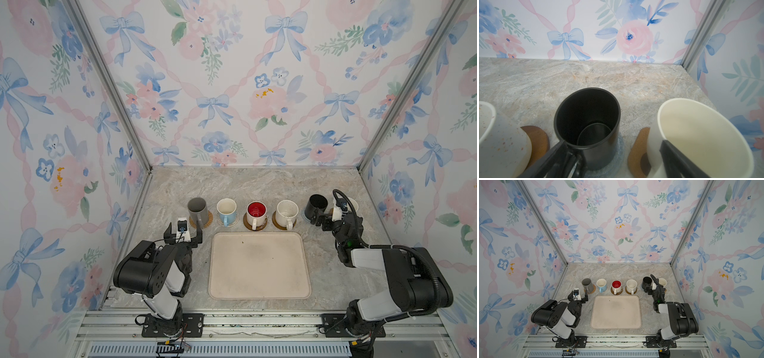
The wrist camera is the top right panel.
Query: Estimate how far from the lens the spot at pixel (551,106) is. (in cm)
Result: It's 25.4 cm away.
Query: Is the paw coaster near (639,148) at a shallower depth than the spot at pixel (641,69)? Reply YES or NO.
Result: YES
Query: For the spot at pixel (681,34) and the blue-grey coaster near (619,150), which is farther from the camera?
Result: I'd go with the spot at pixel (681,34).
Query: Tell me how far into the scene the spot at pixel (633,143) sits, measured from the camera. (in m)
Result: Close to 0.197 m.
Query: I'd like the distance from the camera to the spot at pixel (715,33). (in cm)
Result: The depth is 32.9 cm.
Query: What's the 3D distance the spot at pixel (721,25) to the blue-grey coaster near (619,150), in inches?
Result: About 17.9 in apart.
